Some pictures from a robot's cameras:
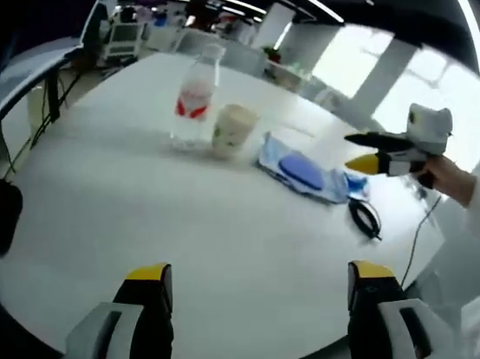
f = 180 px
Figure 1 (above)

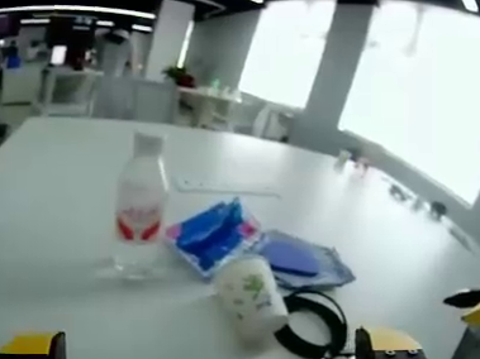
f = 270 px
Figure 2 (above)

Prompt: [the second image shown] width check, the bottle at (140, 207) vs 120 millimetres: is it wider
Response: no

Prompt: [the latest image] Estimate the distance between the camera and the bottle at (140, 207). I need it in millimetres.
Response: 264 millimetres

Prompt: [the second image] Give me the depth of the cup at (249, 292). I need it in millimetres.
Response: 274 millimetres

